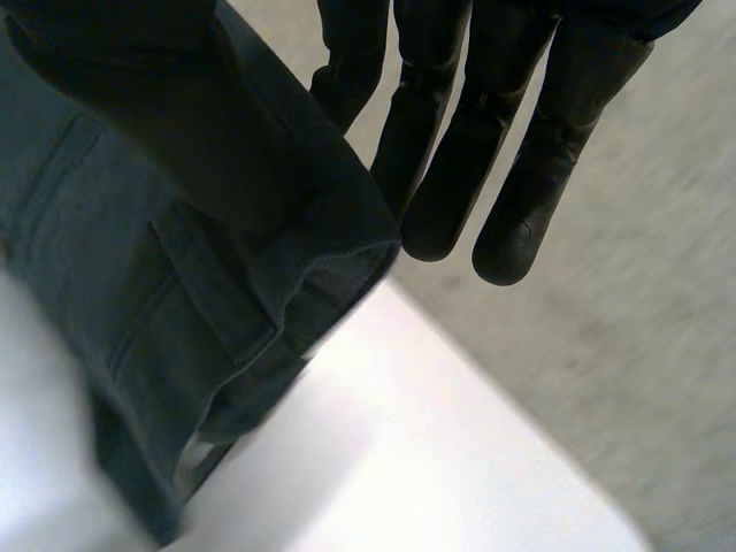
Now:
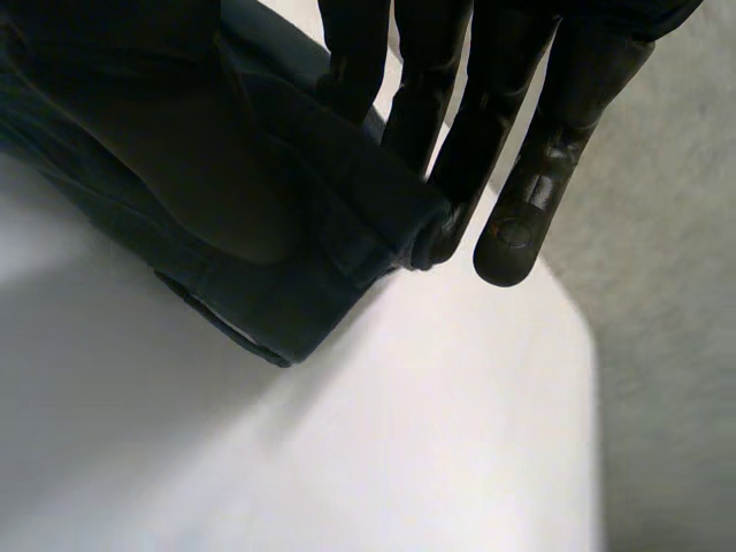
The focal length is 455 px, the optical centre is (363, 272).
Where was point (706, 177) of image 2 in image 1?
[709, 376]
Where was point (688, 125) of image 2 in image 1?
[675, 331]
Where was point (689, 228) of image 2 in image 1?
[711, 425]
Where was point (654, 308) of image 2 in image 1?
[706, 511]
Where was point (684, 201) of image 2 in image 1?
[697, 399]
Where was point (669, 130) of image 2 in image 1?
[660, 336]
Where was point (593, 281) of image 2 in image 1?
[632, 484]
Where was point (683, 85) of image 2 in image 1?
[659, 299]
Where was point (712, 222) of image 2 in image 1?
[731, 418]
